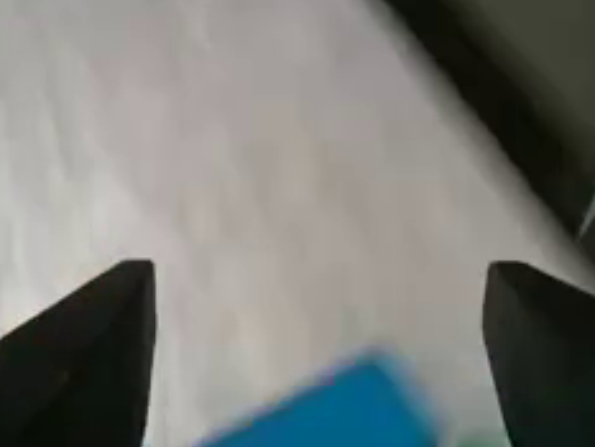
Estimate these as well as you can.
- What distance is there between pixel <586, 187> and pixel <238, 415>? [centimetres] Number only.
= 11.0
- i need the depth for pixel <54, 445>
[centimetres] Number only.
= 7.1
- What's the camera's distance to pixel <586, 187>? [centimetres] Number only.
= 22.8
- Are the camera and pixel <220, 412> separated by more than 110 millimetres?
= yes
